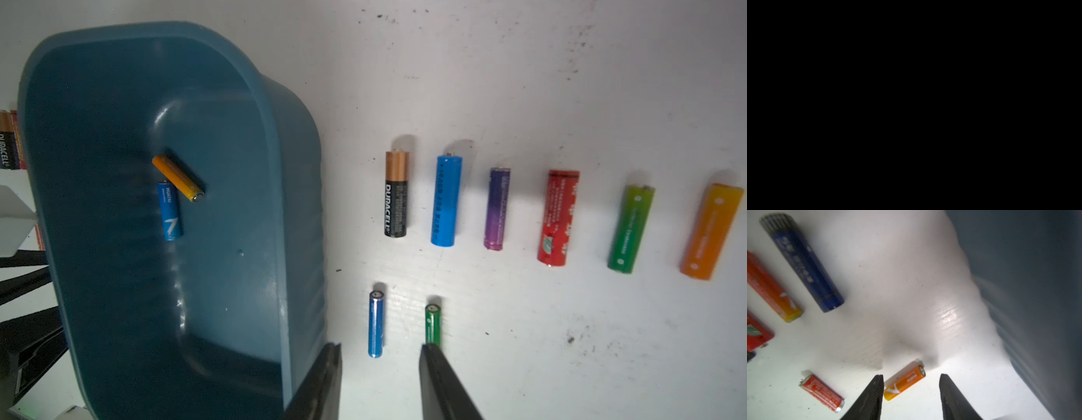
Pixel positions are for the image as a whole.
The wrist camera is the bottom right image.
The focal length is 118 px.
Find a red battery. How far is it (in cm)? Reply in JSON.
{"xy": [822, 392], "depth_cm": 10.5}
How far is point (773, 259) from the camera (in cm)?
7.0
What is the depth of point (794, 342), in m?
0.093
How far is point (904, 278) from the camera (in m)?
0.076
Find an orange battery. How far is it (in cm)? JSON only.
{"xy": [904, 382], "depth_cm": 10.3}
